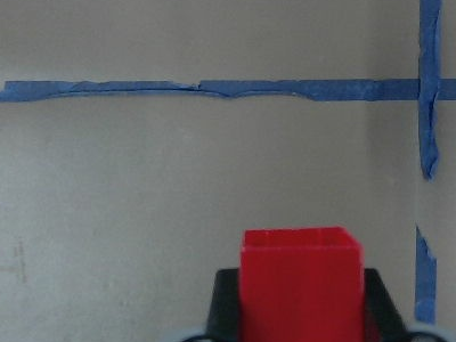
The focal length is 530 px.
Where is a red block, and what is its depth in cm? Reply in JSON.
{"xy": [302, 276], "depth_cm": 13.8}
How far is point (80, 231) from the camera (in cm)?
25.2
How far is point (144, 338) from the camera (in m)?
0.257
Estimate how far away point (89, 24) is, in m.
0.242
